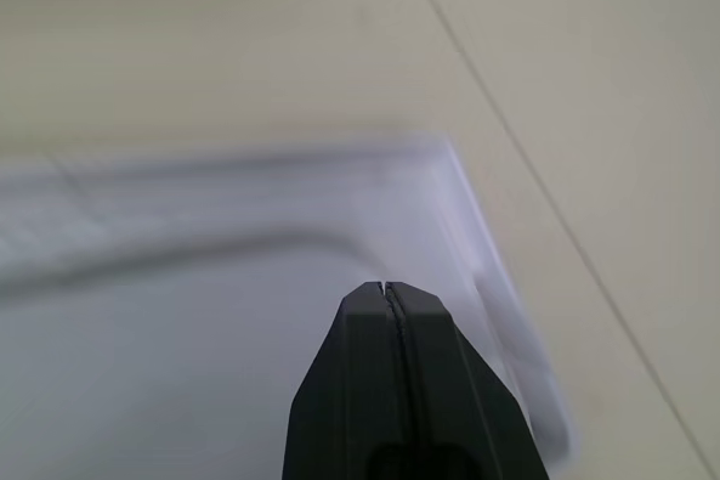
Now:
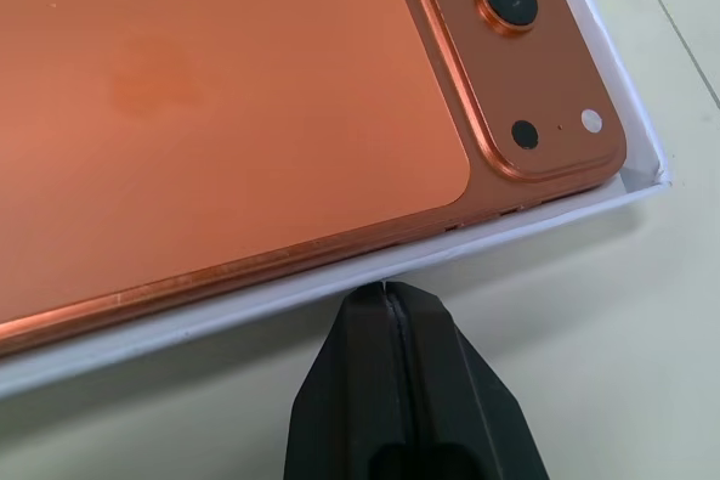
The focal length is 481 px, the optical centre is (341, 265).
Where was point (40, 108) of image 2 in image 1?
out of view
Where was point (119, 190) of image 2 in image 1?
out of view
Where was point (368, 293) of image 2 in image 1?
on the gripper
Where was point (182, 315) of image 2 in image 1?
out of view
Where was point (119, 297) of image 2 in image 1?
out of view
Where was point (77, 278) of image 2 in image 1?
out of view
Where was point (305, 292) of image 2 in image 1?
out of view
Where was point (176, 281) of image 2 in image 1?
out of view
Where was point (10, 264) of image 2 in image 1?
out of view
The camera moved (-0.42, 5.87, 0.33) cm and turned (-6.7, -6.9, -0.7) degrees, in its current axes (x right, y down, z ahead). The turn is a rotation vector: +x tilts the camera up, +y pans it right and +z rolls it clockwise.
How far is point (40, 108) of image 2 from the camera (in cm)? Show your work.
In image 1: out of view, so can't triangulate
Estimated depth ≈ 8.1 cm
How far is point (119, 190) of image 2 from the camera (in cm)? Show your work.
In image 1: out of view, so can't triangulate
Estimated depth ≈ 8.0 cm
